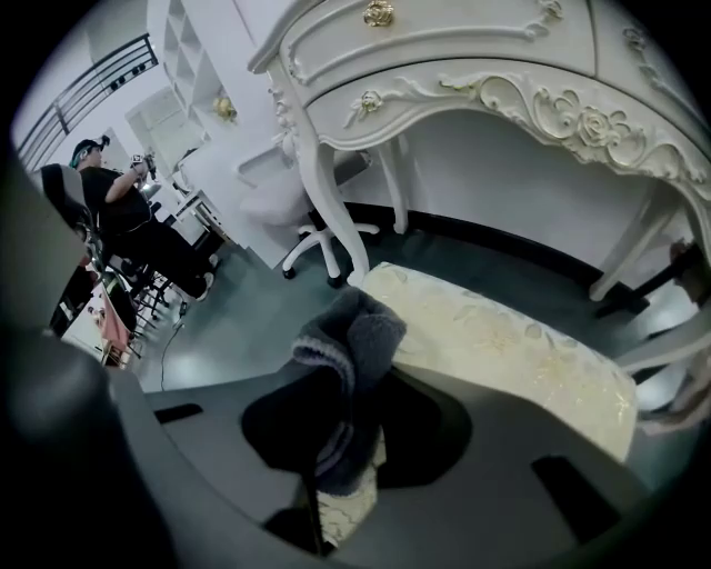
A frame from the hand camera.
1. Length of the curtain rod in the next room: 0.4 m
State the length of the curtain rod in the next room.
The curtain rod in the next room is 0.4 m long.
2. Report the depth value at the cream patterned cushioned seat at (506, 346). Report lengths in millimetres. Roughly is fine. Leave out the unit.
94
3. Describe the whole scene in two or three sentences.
A wide-angle camera looks past a gripper holding a dark grey piece of fabric in a room with white walls and a grey-green floor. An ornate white table with carved, gold-touched flowers stands beside a cream patterned seat, and a white swivel chair is nearby. In the background on the left, a person in dark clothes is sitting down, with a dark railing above.
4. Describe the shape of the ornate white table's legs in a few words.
Curved and tapering
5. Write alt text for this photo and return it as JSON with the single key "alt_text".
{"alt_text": "Fisheye view from a gripper holding a dark grey fabric item near an ornate white table and a cream patterned seat, with a person sitting in the background."}
